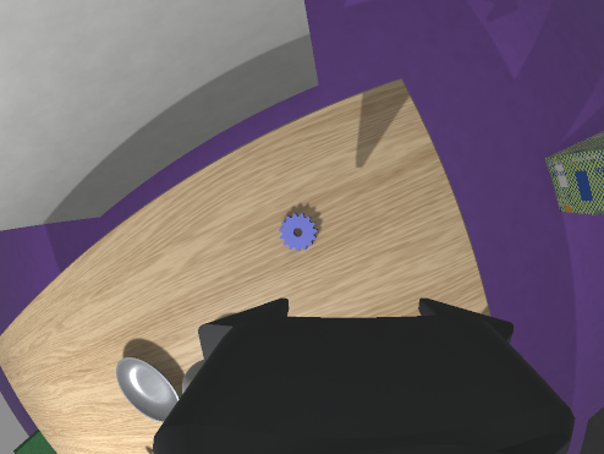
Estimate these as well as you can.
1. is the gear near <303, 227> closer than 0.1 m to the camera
No
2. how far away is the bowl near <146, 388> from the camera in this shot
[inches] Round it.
11 in
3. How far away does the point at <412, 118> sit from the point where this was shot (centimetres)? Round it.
22 cm
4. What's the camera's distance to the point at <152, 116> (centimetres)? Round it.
62 cm
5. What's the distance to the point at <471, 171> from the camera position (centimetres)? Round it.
85 cm
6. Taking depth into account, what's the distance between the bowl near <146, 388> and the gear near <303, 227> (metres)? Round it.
0.29 m
